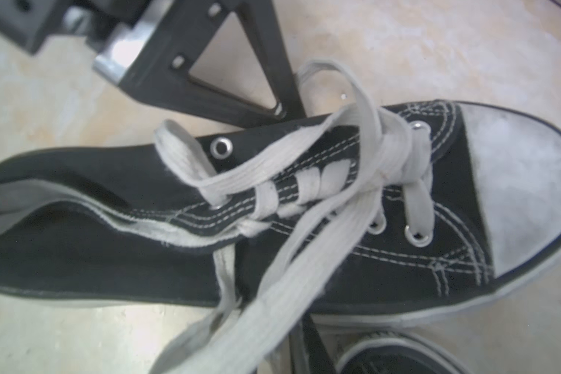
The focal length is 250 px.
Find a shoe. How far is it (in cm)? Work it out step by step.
Pixel: (396, 226)
Edges: (37, 298), (559, 130)
Span in the image = √((559 - 37)² + (298 - 130)²) = 548 px
Physical span ≈ 23.5 cm
Distance from the camera = focal length · physical span / span in the image = 250 · 23.5 / 548 = 10.7 cm
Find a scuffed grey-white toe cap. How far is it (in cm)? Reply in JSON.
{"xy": [531, 174], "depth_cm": 10.2}
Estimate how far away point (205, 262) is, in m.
0.11
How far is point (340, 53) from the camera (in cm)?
15.6
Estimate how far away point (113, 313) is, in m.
0.11
